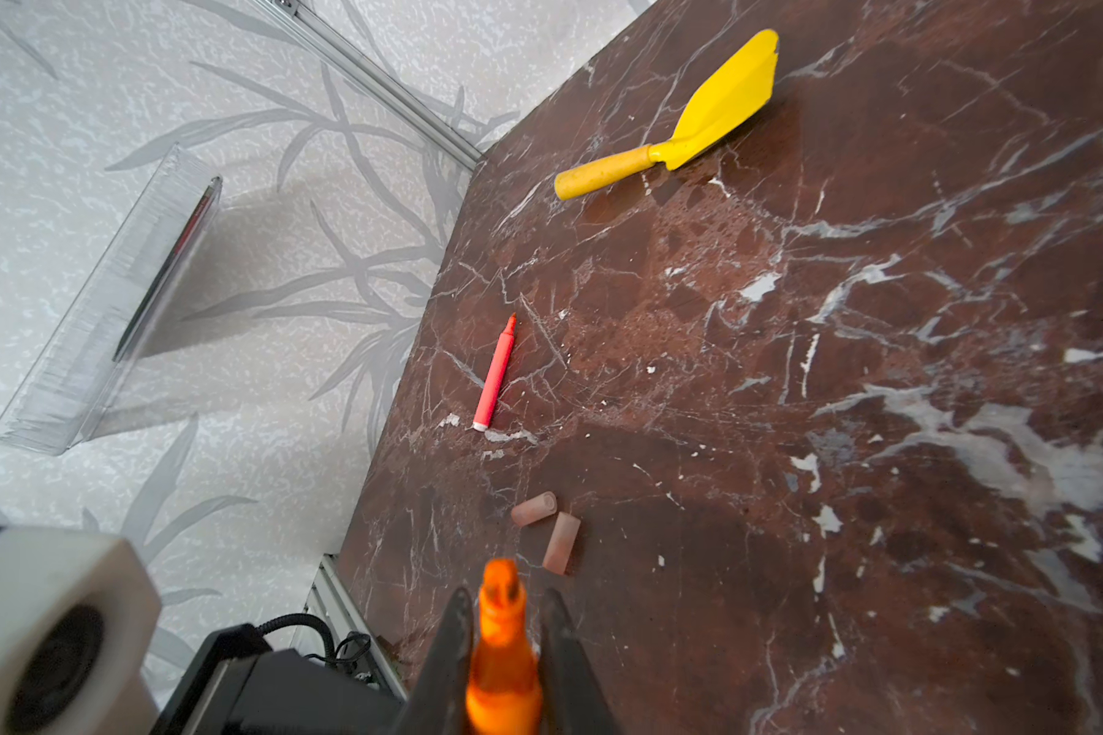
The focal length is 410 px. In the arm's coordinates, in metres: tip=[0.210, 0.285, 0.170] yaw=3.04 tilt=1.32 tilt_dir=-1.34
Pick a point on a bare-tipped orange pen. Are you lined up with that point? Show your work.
Bare-tipped orange pen: at (504, 693)
Where the gripper would land if it went straight down: (802, 660)
Gap right in the picture ≈ 0.022 m, after correcting for the viewing angle (in raw pixels, the point is left of the landing spot)
Gap up in the picture ≈ -0.016 m
Picture right, in the arm's axes = (cos(yaw), sin(yaw)) = (cos(3.04), sin(3.04)) = (-0.995, 0.101)
Picture up, in the arm's axes = (-sin(yaw), cos(yaw)) = (-0.101, -0.995)
Move = gap right × picture right + gap up × picture up = 0.022 × (-0.995, 0.101) + (-0.016) × (-0.101, -0.995) = (-0.020, 0.018) m
Target = tip + move = (0.210, 0.285) + (-0.020, 0.018) = (0.190, 0.303) m
Distance to move = √((-0.020)² + 0.018²) = 0.027 m
Lined up (within 0.02 m)? 0.027 ≥ 0.02, so no
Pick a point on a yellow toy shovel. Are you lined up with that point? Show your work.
Yellow toy shovel: at (737, 90)
Where the gripper would land if it went straight down: (802, 660)
Gap right in the picture ≈ 0.104 m, after correcting for the viewing angle (in raw pixels, the point is left of the landing spot)
Gap up in the picture ≈ 0.306 m
Picture right, in the arm's axes = (cos(yaw), sin(yaw)) = (cos(3.04), sin(3.04)) = (-0.995, 0.101)
Picture up, in the arm's axes = (-sin(yaw), cos(yaw)) = (-0.101, -0.995)
Move = gap right × picture right + gap up × picture up = 0.104 × (-0.995, 0.101) + 0.306 × (-0.101, -0.995) = (-0.134, -0.294) m
Target = tip + move = (0.210, 0.285) + (-0.134, -0.294) = (0.076, -0.009) m
Distance to move = √((-0.134)² + (-0.294)²) = 0.323 m
Lined up (within 0.02 m)? 0.323 ≥ 0.02, so no
